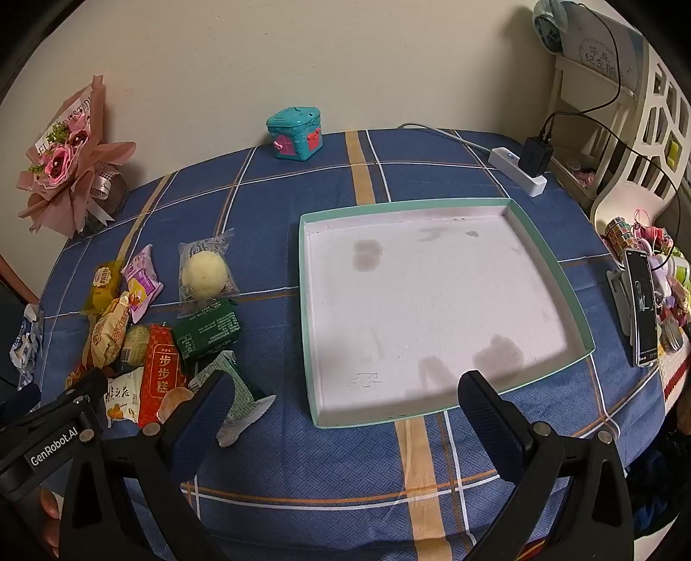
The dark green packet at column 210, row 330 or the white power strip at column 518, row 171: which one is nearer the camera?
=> dark green packet
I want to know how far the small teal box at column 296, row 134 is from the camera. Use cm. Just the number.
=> 37.4
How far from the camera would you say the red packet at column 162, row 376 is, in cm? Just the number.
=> 22.0
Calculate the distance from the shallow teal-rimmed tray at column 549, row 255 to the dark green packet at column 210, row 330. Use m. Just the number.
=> 0.389
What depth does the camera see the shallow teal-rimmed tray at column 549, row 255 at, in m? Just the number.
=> 0.249
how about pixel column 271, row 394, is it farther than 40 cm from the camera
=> Nope.
